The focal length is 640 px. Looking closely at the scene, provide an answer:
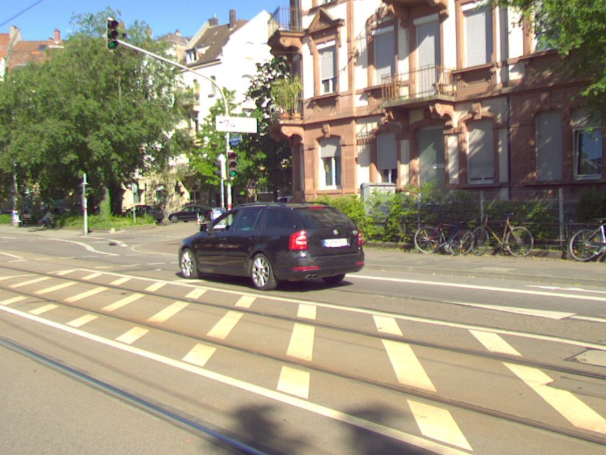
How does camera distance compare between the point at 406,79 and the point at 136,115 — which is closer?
the point at 406,79

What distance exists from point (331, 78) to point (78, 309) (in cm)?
1754

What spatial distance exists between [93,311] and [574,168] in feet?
46.1

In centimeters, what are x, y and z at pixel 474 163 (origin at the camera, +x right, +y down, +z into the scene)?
(568, -205, 2097)

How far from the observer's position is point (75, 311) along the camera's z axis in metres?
10.3

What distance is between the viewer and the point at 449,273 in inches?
510

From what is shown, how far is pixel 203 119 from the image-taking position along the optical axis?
6685 centimetres

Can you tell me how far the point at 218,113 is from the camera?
58812 mm

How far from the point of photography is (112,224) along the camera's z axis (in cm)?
4714

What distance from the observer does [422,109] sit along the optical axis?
70.7 ft

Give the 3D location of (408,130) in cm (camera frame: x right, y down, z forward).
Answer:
(379, -339, 2280)

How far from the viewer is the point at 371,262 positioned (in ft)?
32.8

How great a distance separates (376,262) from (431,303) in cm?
106

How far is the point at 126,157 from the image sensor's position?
3963 centimetres

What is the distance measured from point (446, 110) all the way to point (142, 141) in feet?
75.9

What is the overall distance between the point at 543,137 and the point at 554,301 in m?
11.0

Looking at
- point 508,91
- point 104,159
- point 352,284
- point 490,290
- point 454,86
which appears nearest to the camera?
point 352,284

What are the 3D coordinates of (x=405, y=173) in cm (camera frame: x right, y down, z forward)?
(372, -189, 2299)

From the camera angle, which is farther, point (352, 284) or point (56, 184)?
point (56, 184)

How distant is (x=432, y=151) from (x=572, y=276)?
11.5m

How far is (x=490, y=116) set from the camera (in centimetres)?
2028

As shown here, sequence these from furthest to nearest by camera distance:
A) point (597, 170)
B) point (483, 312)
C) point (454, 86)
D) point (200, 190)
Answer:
point (200, 190)
point (454, 86)
point (597, 170)
point (483, 312)

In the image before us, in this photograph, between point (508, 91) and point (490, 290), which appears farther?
point (508, 91)
